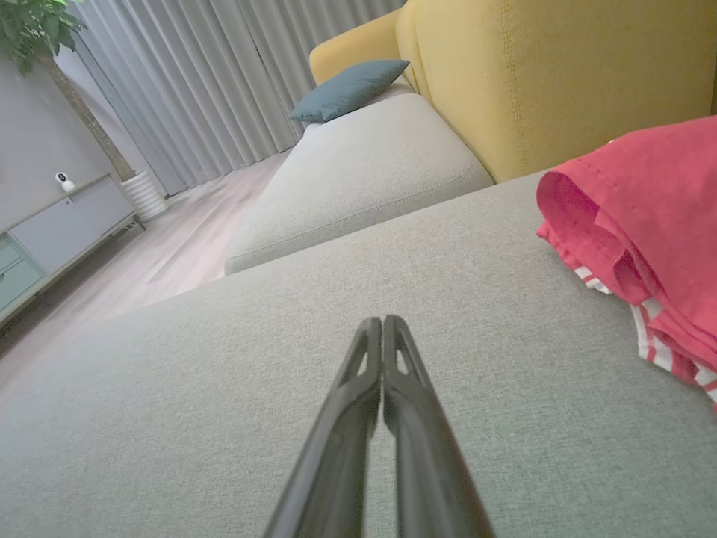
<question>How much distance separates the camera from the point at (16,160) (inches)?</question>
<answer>103.1 in.</answer>
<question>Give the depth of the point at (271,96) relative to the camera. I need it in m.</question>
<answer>3.624 m.</answer>
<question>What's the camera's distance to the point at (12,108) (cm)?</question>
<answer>270.2 cm.</answer>
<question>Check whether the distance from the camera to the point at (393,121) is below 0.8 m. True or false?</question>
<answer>False.</answer>
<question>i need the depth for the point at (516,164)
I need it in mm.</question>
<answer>596 mm.</answer>
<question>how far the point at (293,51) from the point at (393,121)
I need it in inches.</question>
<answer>113.0 in.</answer>
